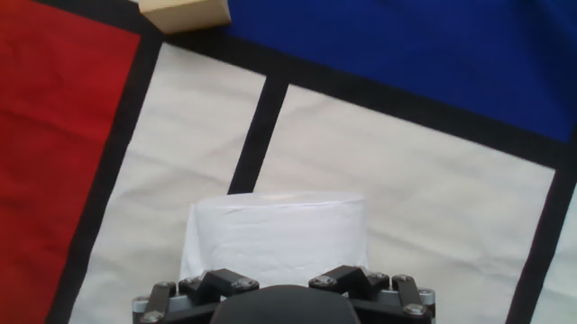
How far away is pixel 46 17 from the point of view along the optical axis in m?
0.364

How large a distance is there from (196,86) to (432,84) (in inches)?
8.16

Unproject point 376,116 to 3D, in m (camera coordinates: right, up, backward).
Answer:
(0.075, 0.037, -0.358)

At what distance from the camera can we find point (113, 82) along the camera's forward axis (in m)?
0.363

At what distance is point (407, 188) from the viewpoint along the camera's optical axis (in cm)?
35.7

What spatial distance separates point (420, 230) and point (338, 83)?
14.8cm

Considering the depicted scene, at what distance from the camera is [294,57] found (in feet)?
1.182

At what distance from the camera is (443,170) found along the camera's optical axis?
35.7cm

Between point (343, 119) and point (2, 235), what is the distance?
0.320 meters

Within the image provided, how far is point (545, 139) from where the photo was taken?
0.355 m

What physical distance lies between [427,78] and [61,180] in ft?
1.099

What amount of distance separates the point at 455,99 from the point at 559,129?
93 millimetres

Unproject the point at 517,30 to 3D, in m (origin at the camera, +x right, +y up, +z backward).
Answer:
(0.197, 0.112, -0.356)

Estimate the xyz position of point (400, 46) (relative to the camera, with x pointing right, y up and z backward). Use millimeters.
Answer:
(96, 99, -359)

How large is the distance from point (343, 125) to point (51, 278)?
0.958 ft

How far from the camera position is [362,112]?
359mm

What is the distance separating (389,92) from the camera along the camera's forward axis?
358 mm

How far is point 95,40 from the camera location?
1.193 ft
